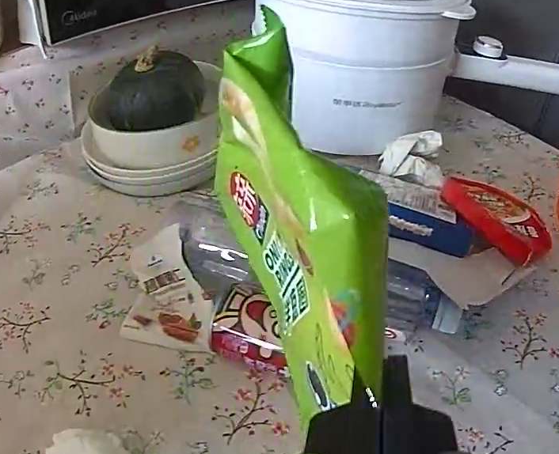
1. what depth is the green snack bag seen at <294, 225> at
a) 3.2 cm
b) 5.0 cm
c) 12.3 cm
d) 7.9 cm
c
2. Along the viewing direction, how far away is the green squash seen at <156, 99>?
a) 42.5 cm
b) 89.0 cm
a
3. Can you tell how far point <304, 261> is from the camera?
a) 19.4 cm
b) 12.1 cm
c) 30.9 cm
d) 7.6 cm
b
4. Can you measure the white electric pot seen at <370, 51> to the floral-cloth table seen at <5, 384>?
a) 41.0 cm
b) 11.1 cm
c) 5.8 cm
d) 21.4 cm
a
5. Depth to the white electric pot seen at <370, 51>, please.
a) 41.8 cm
b) 75.0 cm
c) 134.4 cm
d) 241.1 cm
a
6. Check which of the plastic bottle seen at <417, 296> and point <24, 281> is farther from the camera.
a) point <24, 281>
b) the plastic bottle seen at <417, 296>
a
7. Measure how far the plastic bottle seen at <417, 296> and the green snack bag seen at <294, 225> are from each other.
a) 19.7 cm
b) 10.5 cm
c) 37.0 cm
a
8. How far does point <17, 201> lie from the point of view of this shot?
a) 23.0 cm
b) 46.4 cm
b
